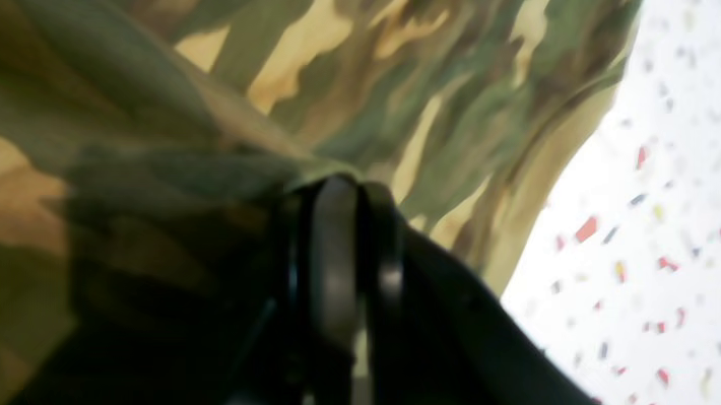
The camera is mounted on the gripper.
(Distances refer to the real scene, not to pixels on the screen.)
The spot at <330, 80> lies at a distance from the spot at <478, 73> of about 7.0 centimeters.
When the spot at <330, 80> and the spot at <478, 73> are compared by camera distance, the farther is the spot at <478, 73>.
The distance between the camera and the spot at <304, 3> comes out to 19.8 centimeters.
